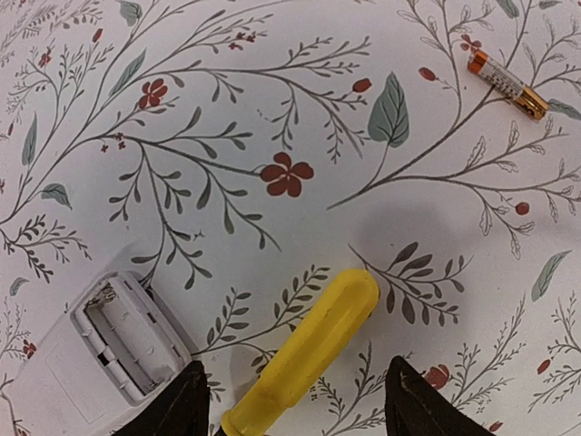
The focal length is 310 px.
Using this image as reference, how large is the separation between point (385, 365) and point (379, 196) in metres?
0.067

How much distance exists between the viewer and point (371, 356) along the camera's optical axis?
0.363 feet

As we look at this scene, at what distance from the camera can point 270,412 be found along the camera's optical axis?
0.098m

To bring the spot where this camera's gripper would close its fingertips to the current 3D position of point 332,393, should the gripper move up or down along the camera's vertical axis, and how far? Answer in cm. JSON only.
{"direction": "down", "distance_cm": 1.9}

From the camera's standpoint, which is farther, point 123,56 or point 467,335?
point 123,56

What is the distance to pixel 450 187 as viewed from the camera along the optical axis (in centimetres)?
11.2

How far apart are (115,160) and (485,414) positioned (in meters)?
0.208

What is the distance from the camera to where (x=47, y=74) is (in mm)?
137

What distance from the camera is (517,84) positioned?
0.103 metres

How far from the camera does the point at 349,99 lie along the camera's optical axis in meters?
0.118

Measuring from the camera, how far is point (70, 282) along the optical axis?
125 millimetres

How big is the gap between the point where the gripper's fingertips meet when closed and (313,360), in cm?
0.8

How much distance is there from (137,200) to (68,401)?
0.346 ft

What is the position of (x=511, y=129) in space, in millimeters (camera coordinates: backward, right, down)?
(-111, 99, -39)

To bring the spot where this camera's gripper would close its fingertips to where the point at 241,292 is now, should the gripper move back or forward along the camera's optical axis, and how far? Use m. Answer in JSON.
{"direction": "forward", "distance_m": 0.024}

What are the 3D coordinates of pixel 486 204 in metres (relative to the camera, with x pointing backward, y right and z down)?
(-0.110, 0.080, -0.005)

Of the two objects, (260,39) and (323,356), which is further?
(260,39)

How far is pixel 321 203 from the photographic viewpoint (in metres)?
0.117

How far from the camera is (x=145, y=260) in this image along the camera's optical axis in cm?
12.2

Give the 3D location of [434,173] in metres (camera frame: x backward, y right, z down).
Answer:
(-0.113, 0.057, -0.017)

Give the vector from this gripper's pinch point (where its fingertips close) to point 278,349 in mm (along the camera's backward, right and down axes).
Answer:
(-21, -7, 0)

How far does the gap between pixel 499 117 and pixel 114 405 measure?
0.690ft

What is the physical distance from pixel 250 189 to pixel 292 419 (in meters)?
0.097
